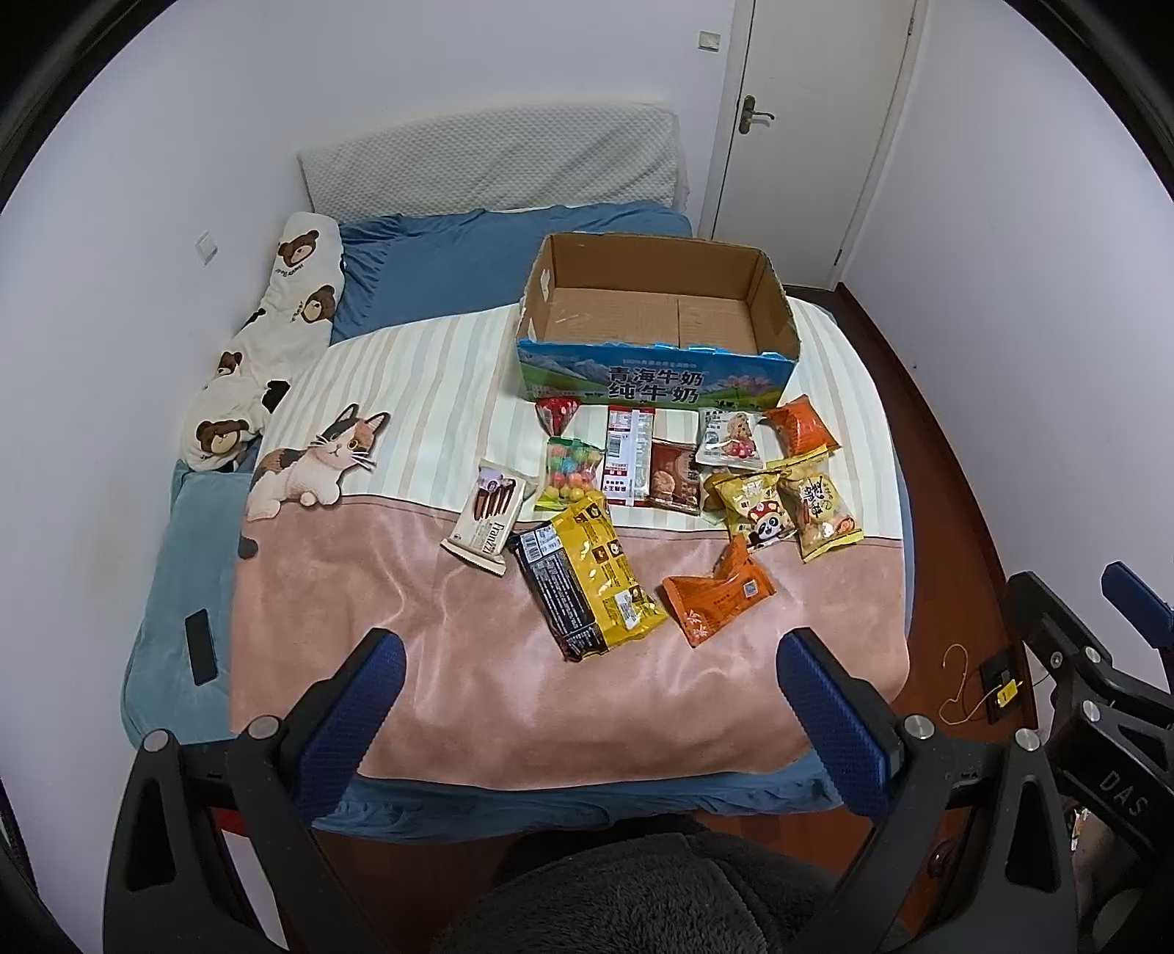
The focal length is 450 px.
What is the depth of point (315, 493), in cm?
48.7
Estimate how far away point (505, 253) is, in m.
1.226
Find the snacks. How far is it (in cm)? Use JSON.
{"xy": [661, 500], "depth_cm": 50.6}
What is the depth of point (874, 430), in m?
0.521
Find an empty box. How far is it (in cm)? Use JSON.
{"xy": [654, 368], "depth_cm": 48.2}
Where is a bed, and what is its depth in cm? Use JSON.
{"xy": [456, 661], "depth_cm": 43.2}
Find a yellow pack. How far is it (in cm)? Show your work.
Location: (602, 580)
Edge pixels: (552, 518), (619, 643)
Size in the image = √((619 − 552)² + (643 − 518)²) = 142 px
Real size ≈ 15.2 cm
Depth = focal length × real size ÷ size in the image = 450 × 15.2 ÷ 142 = 48.2 cm
